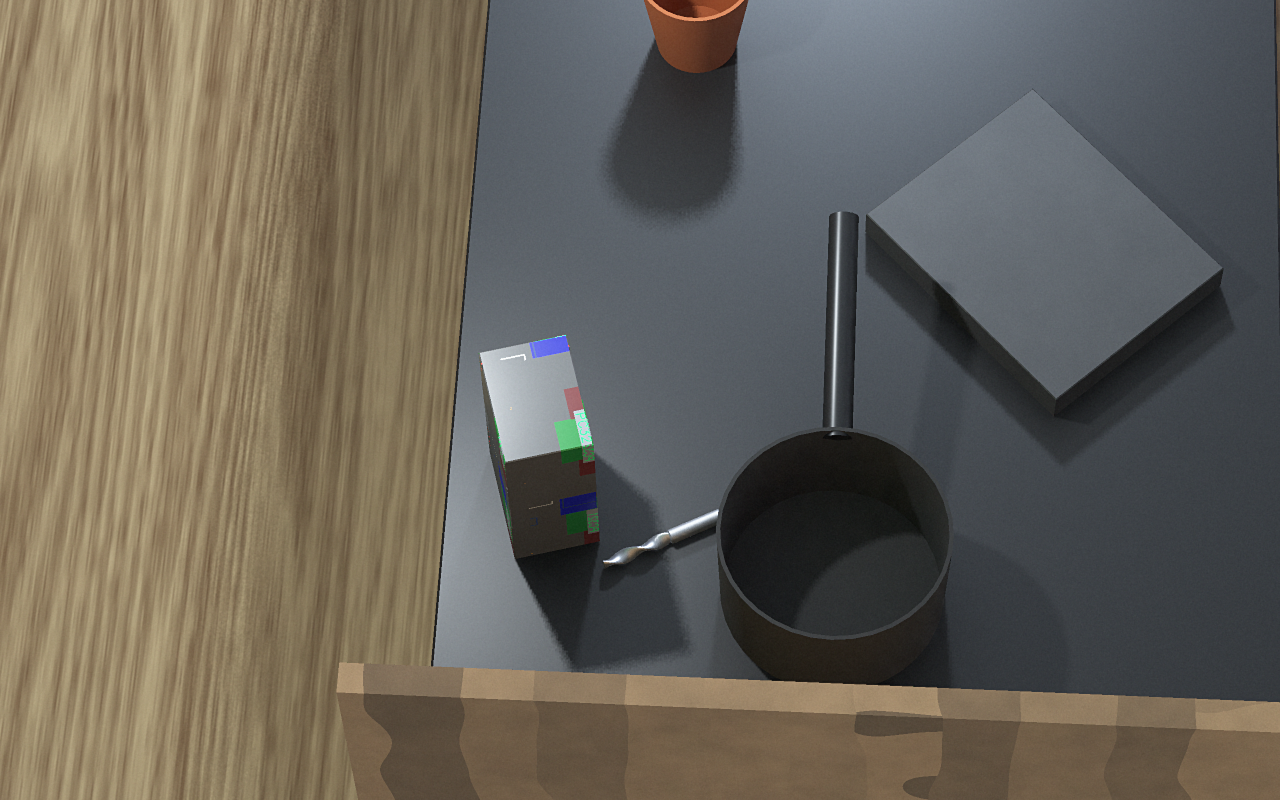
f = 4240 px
the box at (x=540, y=446) depth from viewpoint:
3.00 meters
the spot at pixel (x=1012, y=178) depth from viewpoint:
3.24 meters
the pot at (x=834, y=530) depth from viewpoint:
3.13 meters
the spot at pixel (x=734, y=705) depth from viewpoint:
2.57 meters
the spot at pixel (x=442, y=370) depth from viewpoint:
4.07 meters
the spot at pixel (x=948, y=265) depth from viewpoint:
3.21 meters
the pot at (x=834, y=530) to the box at (x=540, y=446) straight line:
0.26 meters
the spot at pixel (x=902, y=199) distance to camera:
3.24 meters
